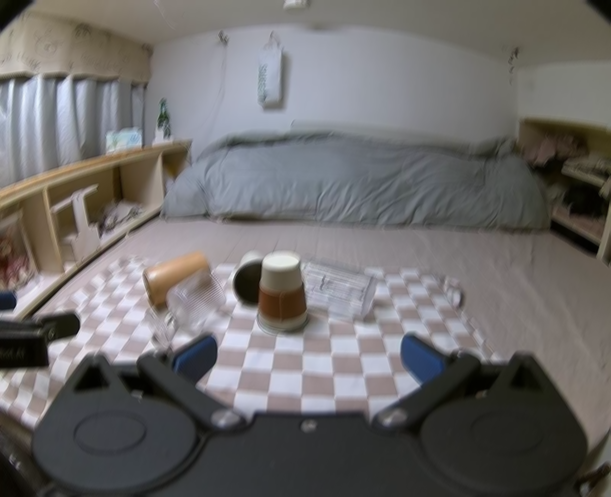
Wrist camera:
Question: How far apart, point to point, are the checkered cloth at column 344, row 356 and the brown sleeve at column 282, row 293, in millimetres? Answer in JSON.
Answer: {"value_mm": 126}

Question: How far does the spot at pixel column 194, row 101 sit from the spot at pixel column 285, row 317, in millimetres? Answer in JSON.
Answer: {"value_mm": 1443}

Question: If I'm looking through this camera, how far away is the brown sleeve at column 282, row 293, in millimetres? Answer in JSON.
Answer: {"value_mm": 408}

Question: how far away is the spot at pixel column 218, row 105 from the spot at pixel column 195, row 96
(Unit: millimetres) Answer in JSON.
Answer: {"value_mm": 155}

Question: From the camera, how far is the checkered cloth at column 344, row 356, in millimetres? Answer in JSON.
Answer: {"value_mm": 384}

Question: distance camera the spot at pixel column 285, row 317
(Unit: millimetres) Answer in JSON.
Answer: {"value_mm": 420}

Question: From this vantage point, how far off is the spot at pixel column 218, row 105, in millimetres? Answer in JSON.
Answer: {"value_mm": 1307}

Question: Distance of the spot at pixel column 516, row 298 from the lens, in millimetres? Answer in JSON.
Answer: {"value_mm": 637}

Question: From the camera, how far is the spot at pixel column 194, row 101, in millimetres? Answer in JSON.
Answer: {"value_mm": 1289}

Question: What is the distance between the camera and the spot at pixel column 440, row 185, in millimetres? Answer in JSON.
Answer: {"value_mm": 1168}

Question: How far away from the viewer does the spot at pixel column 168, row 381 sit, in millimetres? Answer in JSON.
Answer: {"value_mm": 69}

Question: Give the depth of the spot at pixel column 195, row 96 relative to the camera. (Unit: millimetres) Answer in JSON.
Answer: {"value_mm": 1277}

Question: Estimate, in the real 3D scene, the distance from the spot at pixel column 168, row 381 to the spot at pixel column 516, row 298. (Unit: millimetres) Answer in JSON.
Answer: {"value_mm": 831}

